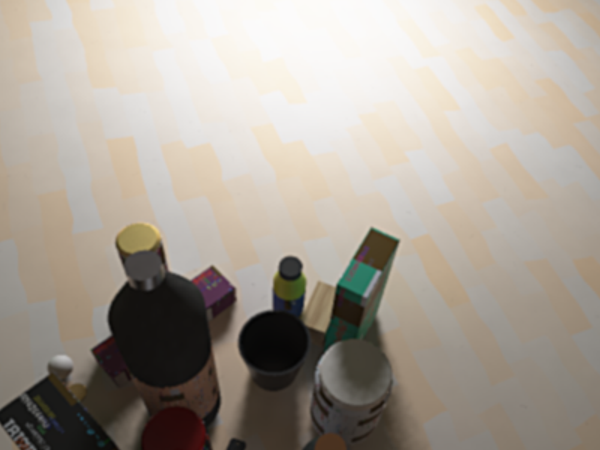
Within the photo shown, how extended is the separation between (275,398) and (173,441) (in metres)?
0.18

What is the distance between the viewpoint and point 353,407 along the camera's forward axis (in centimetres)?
61.7

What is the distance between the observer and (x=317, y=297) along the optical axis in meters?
0.79

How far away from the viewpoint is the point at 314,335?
780mm

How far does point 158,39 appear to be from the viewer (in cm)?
118.1

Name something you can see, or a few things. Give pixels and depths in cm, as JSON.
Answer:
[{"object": "block", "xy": [318, 312], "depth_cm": 78.0}]

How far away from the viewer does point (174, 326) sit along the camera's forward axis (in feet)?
1.74

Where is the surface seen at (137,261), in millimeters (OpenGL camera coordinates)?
(-133, -32, -500)

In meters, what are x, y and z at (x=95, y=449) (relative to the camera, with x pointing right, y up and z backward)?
(-0.186, -0.206, -0.547)

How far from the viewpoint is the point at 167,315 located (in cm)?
52.2

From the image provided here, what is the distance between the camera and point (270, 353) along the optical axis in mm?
785

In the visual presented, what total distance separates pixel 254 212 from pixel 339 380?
37.3 centimetres

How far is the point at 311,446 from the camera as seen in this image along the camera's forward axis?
58.9 centimetres
